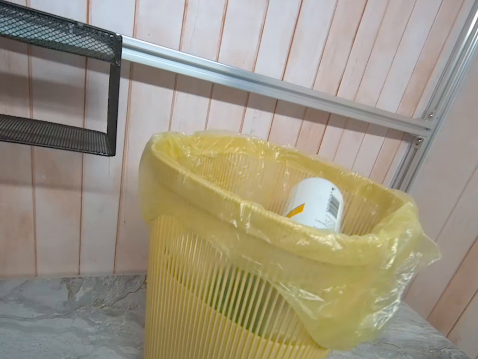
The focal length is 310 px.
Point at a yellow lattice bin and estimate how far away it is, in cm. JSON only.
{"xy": [266, 292], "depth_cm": 23.9}
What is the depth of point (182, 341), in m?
0.314
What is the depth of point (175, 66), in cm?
48.3
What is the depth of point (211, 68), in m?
0.504
